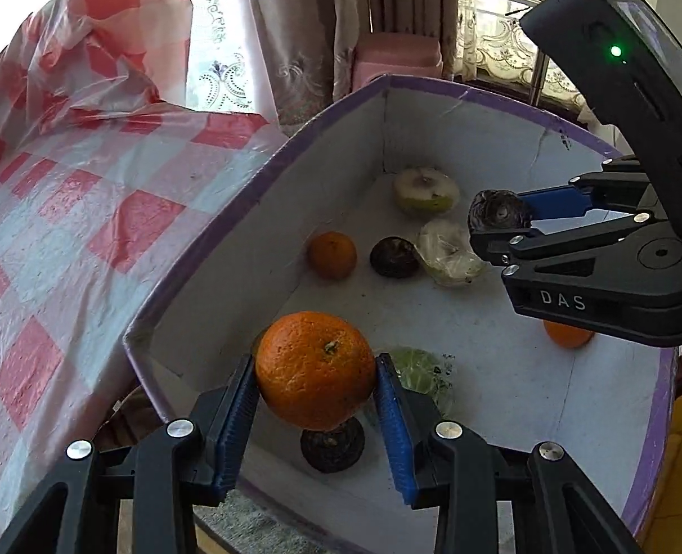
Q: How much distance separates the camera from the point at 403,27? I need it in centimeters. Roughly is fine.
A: The camera is 116 centimeters from the point at 403,27.
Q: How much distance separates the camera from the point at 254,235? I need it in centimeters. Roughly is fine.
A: The camera is 21 centimeters from the point at 254,235.
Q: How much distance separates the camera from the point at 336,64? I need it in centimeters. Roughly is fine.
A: The camera is 94 centimeters from the point at 336,64.
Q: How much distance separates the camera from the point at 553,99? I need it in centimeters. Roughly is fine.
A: The camera is 134 centimeters from the point at 553,99.
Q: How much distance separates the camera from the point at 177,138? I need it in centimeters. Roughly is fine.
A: The camera is 24 centimeters from the point at 177,138.
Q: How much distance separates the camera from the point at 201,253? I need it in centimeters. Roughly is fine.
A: The camera is 17 centimeters from the point at 201,253.
